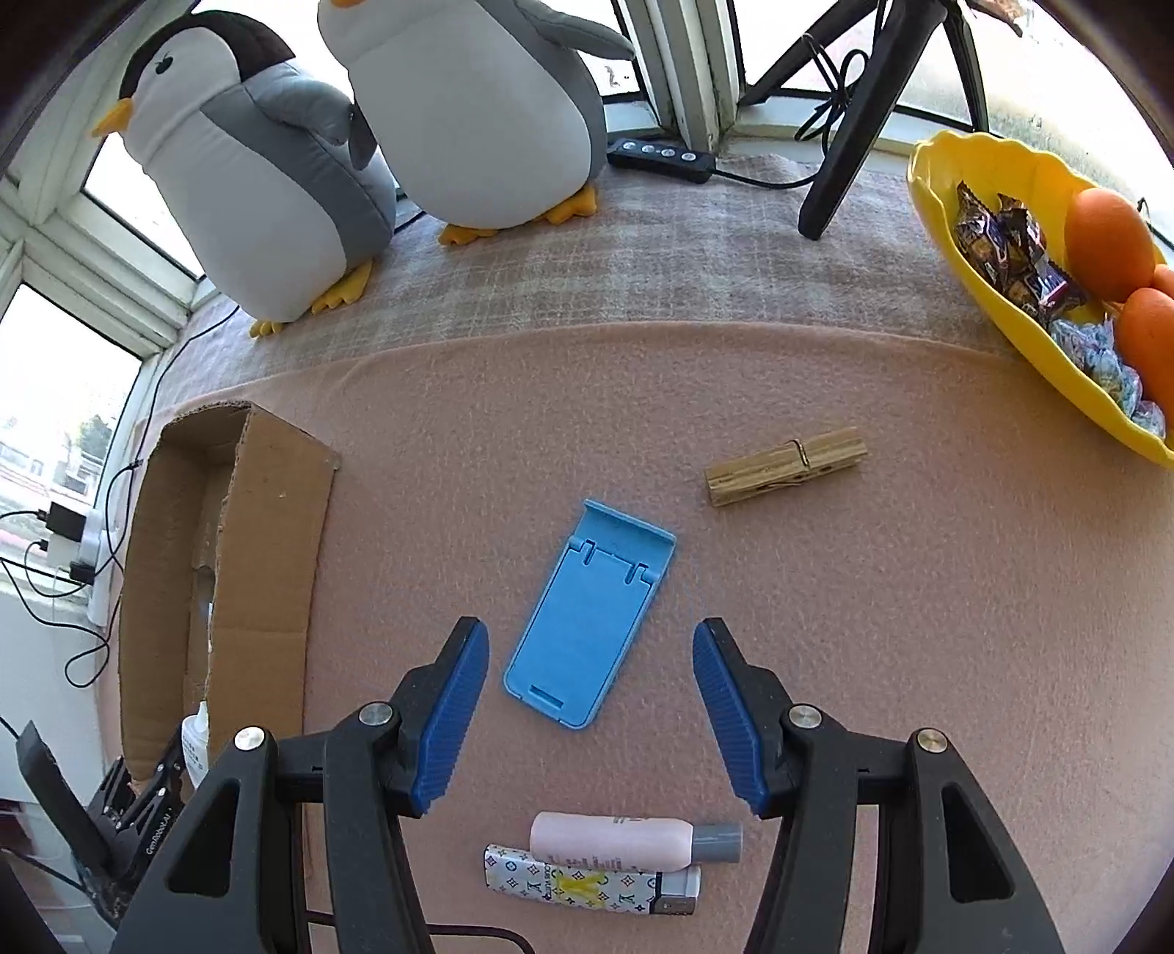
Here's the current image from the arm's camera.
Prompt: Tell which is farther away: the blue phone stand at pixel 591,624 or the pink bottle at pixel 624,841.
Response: the blue phone stand

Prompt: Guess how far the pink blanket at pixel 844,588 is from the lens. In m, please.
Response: approximately 0.136 m

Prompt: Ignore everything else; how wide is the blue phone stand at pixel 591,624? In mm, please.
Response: approximately 37 mm

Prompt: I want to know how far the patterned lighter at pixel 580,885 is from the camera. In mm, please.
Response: approximately 121 mm

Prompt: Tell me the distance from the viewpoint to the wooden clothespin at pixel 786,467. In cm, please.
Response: approximately 14.2 cm

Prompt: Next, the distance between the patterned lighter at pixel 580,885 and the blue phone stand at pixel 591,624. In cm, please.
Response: approximately 10.0 cm

